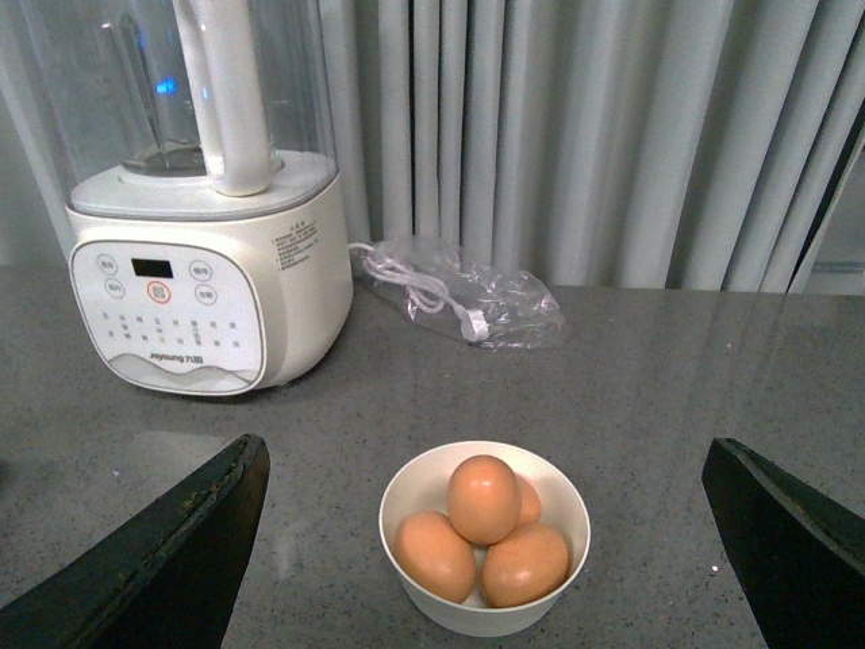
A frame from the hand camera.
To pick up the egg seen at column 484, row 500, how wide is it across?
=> 0.040 metres
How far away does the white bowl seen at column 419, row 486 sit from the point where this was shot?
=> 0.340 metres
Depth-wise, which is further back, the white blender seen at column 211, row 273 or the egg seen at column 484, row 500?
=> the white blender
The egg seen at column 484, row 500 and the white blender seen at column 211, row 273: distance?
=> 0.246 metres
